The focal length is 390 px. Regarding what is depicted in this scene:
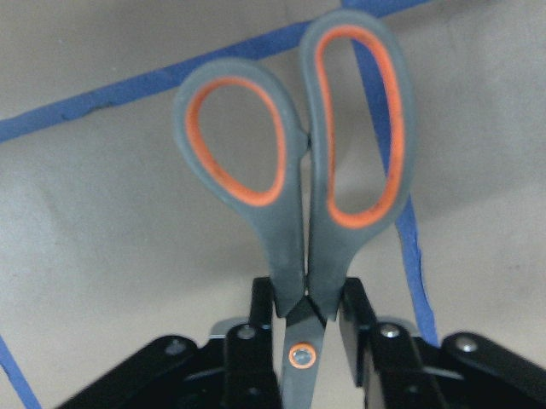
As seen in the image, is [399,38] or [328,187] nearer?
[328,187]

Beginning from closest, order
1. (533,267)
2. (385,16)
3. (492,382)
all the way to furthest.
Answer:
(492,382), (385,16), (533,267)

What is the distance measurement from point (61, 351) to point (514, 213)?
255 mm

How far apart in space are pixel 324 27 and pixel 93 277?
0.17m

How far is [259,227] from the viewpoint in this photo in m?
0.14

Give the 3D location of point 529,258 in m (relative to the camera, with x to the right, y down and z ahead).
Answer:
(0.133, 0.029, 0.208)

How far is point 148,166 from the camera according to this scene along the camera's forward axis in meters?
0.20

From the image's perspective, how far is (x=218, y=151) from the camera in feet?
0.65

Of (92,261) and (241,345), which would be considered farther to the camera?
(92,261)

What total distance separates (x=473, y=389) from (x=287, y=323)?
2.62 inches

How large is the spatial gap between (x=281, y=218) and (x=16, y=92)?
15.2 centimetres

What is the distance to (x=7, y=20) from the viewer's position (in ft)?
0.60

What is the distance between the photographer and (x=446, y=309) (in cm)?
21.4

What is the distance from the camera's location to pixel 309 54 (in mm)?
150

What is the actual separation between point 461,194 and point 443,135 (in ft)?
0.11

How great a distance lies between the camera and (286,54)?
18.7 centimetres

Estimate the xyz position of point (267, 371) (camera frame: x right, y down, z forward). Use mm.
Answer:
(-2, 39, 91)

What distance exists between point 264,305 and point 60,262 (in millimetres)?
137

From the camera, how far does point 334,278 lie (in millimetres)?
144

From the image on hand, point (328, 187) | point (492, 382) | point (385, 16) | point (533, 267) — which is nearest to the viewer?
point (492, 382)

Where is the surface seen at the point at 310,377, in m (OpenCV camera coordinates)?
(0.013, 0.067, 0.152)

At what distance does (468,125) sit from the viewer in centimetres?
19.4
